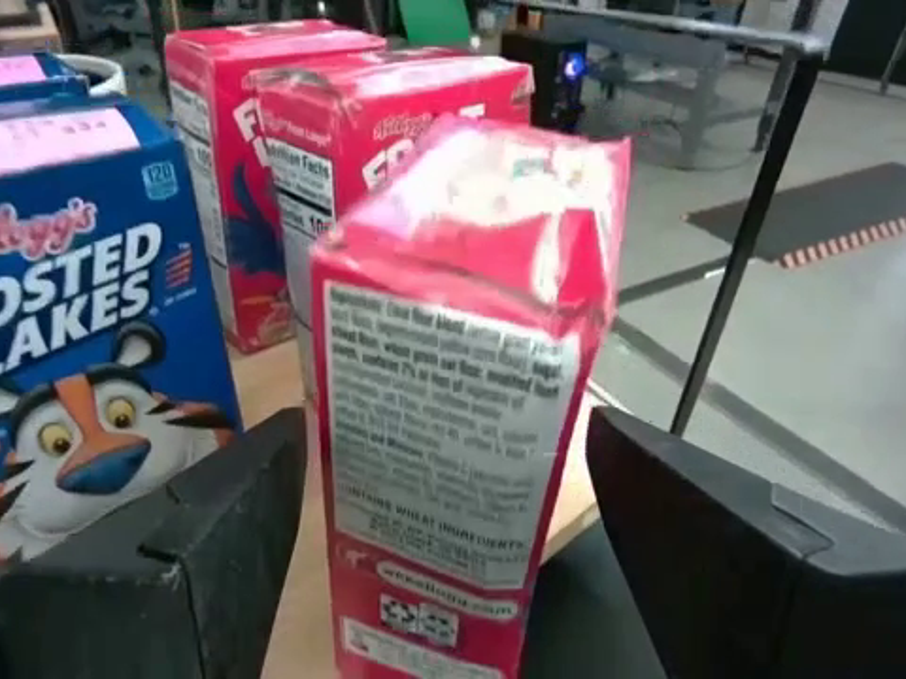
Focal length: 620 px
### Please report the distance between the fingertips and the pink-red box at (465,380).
1.2 in.

